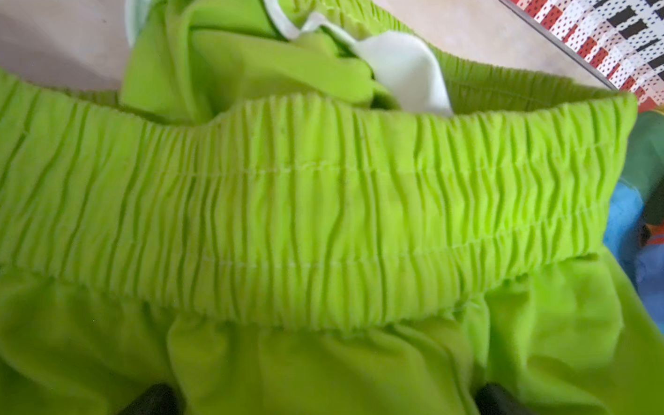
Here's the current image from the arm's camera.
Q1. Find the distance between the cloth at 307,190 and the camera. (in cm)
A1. 7.6

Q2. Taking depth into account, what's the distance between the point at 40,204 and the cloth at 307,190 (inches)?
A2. 2.9

